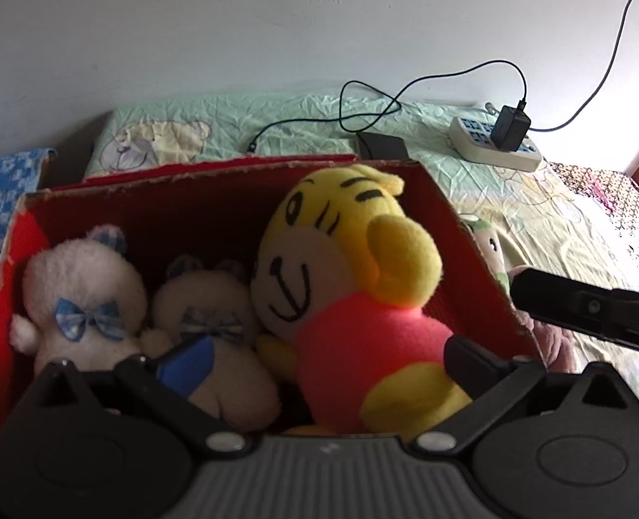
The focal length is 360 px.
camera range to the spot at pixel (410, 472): 2 in
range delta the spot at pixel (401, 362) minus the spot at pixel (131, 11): -9 in
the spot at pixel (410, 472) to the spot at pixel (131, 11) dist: 23 in
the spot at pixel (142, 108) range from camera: 19 in
